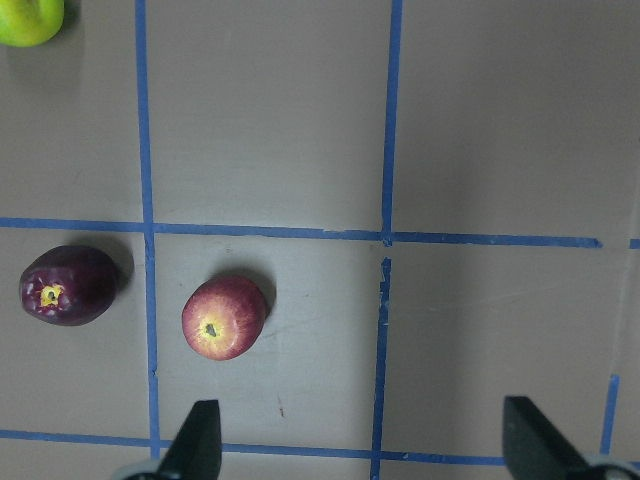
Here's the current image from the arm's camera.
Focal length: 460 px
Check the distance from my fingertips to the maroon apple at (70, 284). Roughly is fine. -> About 34 cm straight-line.
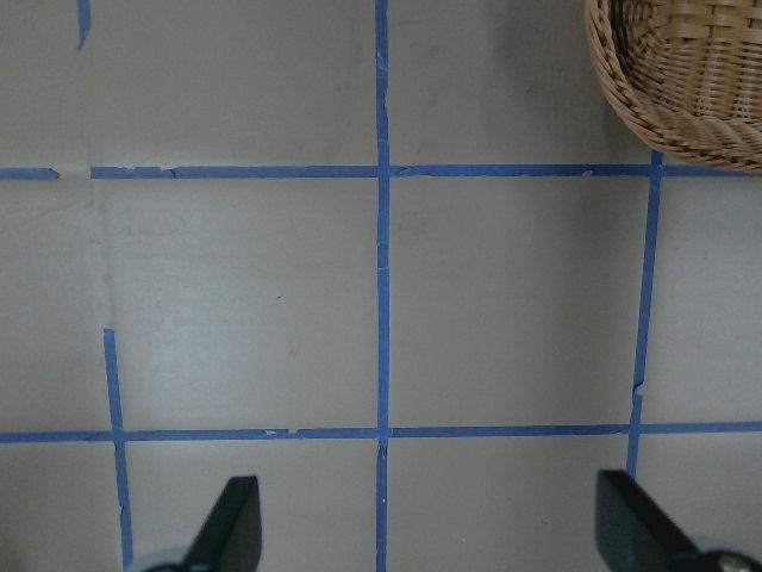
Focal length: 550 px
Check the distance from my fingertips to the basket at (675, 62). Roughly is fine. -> About 44 cm straight-line.
